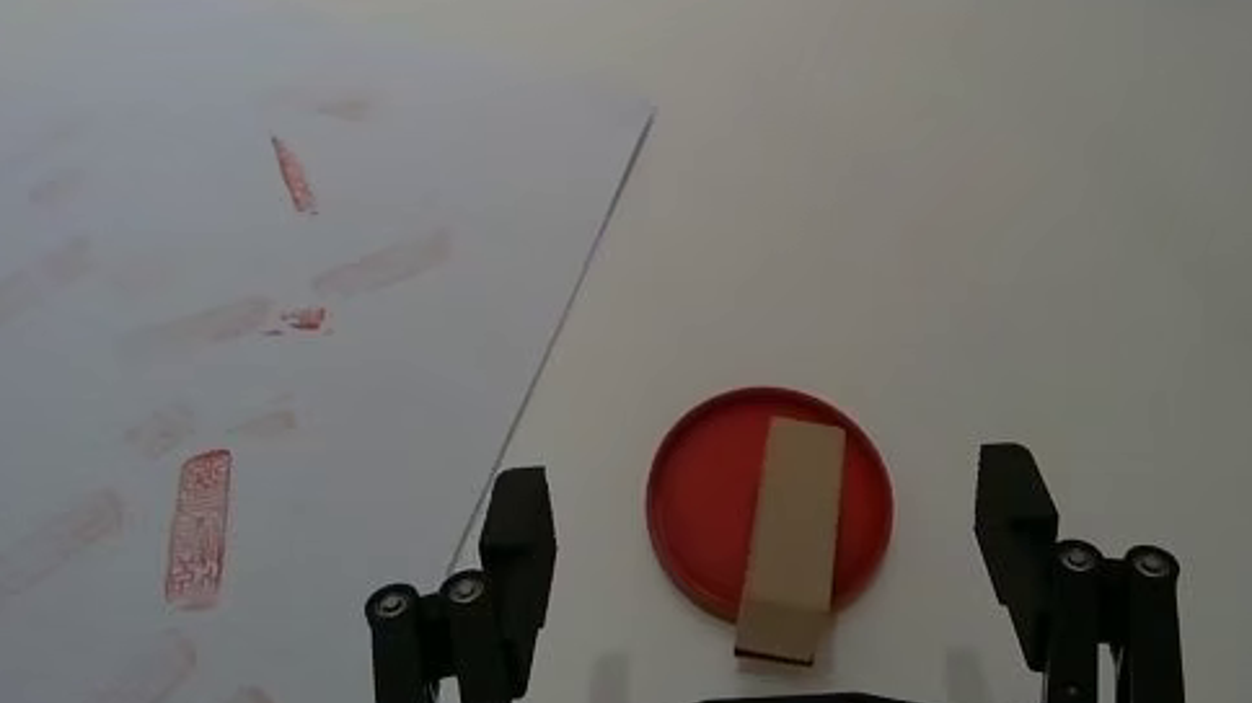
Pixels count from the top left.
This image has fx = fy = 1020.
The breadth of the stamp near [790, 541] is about 1.8 cm.
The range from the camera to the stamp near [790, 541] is 22.1 cm.
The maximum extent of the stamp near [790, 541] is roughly 5.3 cm.
